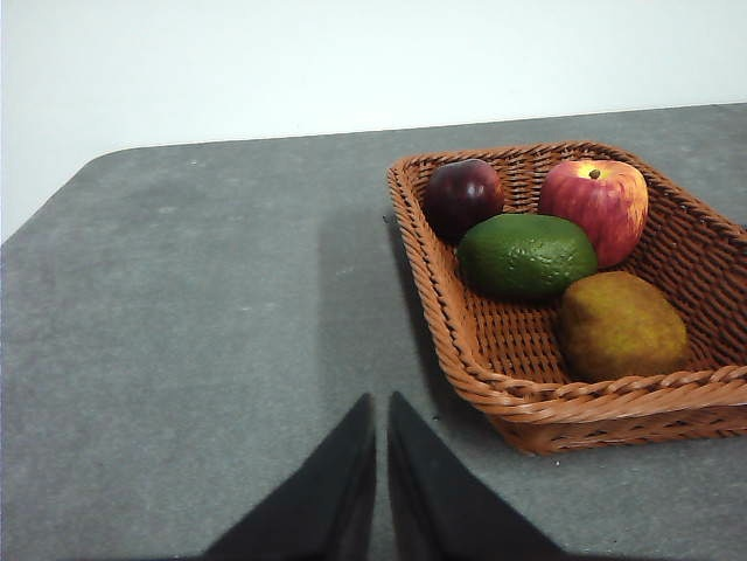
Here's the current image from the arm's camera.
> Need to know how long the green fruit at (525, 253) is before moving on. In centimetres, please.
About 8.5 centimetres, I think.
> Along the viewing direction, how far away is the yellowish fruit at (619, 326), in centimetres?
Maybe 25.4 centimetres.
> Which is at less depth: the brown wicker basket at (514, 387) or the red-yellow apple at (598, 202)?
The closer one is the brown wicker basket.
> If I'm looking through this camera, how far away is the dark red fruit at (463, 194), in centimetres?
About 38.0 centimetres.
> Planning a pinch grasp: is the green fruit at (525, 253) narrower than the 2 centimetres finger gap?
No.
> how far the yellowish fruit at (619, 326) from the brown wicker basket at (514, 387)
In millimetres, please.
Around 79 millimetres, point to point.
